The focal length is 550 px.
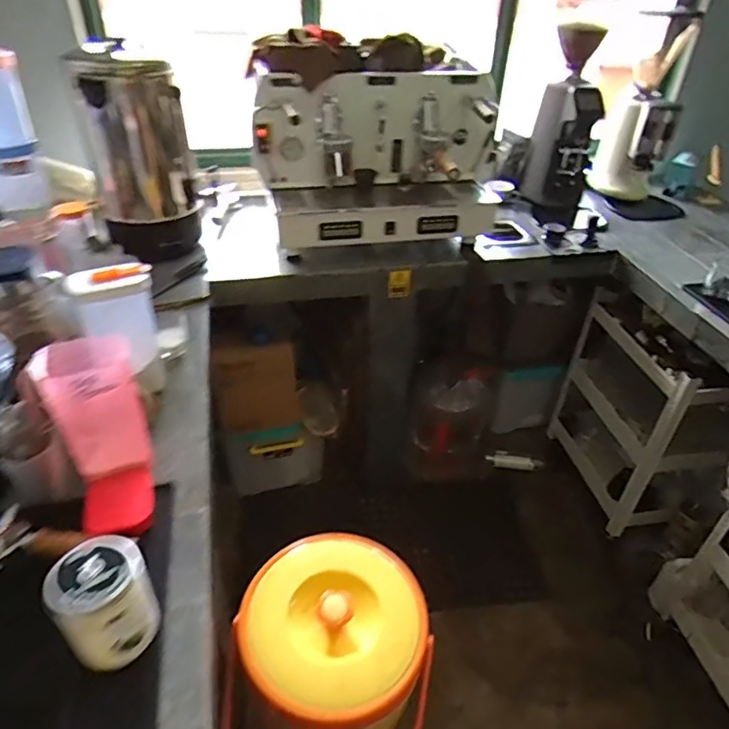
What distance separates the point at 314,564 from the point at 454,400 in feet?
3.450

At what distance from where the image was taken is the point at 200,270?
4.768 ft

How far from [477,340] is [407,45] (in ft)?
2.801

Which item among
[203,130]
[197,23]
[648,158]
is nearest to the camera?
[648,158]

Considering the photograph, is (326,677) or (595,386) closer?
(326,677)

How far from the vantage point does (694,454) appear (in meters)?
1.593

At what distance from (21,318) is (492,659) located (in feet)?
4.623

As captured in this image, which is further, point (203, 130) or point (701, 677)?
point (203, 130)

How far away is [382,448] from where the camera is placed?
189.9 cm

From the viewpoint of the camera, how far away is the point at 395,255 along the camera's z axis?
1758 mm

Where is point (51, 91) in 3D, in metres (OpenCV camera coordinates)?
(-0.883, -0.772, 1.545)

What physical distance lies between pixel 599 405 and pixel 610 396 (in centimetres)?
8.1

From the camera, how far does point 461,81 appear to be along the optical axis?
138.9 cm

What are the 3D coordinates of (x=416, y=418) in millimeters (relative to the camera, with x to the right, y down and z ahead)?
(179, 185, 1884)

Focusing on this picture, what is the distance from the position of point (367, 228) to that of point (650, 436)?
3.385ft

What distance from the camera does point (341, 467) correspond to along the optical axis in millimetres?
1893

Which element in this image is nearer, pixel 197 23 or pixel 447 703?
pixel 447 703

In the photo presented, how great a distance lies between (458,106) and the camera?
1420mm

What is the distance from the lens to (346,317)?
1.664m

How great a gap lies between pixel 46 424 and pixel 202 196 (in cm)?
84.0

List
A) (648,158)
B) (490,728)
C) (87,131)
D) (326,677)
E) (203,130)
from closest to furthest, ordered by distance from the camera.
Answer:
(326,677) < (87,131) < (490,728) < (648,158) < (203,130)

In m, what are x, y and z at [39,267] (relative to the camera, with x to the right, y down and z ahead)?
(-0.546, -0.163, 0.917)

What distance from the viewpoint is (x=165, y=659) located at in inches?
26.21
